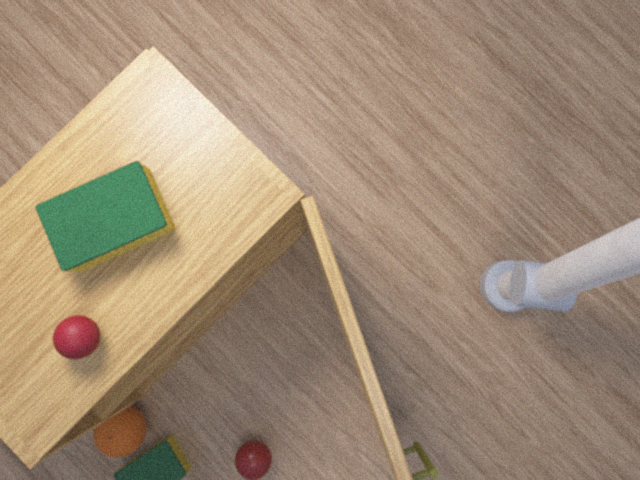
Q: Give the depth of the sponge located at 157,463 relative to the camera.
A. 146.6 centimeters
B. 24.8 centimeters
C. 81.1 centimeters
D. 44.8 centimeters
A: C
Q: Is the spot at pixel 160,79 more in the foreground than the spot at pixel 0,457?
A. Yes
B. No
A: A
Q: depth check: the spot at pixel 120,219 vs the ball located at 253,460, which is farther
A. the ball located at 253,460
B. the spot at pixel 120,219
A: A
Q: Depth-wise, the spot at pixel 186,308 or the spot at pixel 323,422: which comes first?
A. the spot at pixel 186,308
B. the spot at pixel 323,422
A: A
Q: What depth does the camera see the spot at pixel 251,255 at?
A. 35.3 centimeters
B. 70.9 centimeters
C. 50.0 centimeters
A: B
Q: How much distance separates the camera from the spot at pixel 188,470?
A. 82.6 centimeters
B. 43.1 centimeters
C. 22.5 centimeters
A: A
